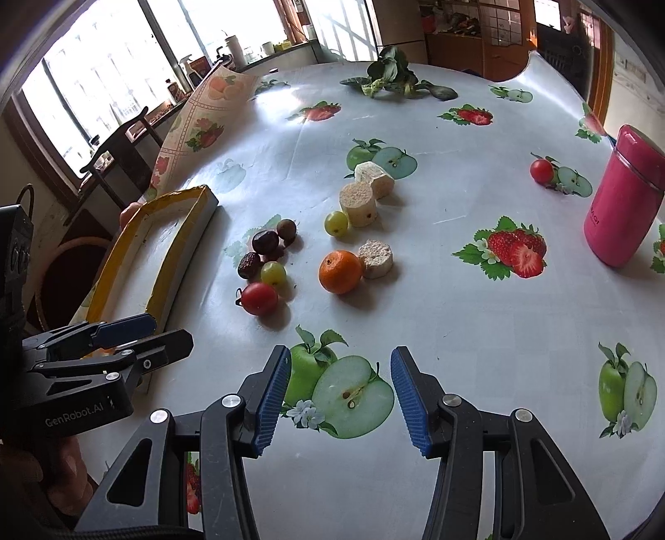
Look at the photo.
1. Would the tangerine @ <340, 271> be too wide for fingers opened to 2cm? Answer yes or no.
Yes
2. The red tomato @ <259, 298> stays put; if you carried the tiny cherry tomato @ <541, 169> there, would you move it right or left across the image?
Left
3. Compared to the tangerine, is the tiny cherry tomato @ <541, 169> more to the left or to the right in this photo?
Right
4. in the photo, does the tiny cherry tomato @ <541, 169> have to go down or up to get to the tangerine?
Down
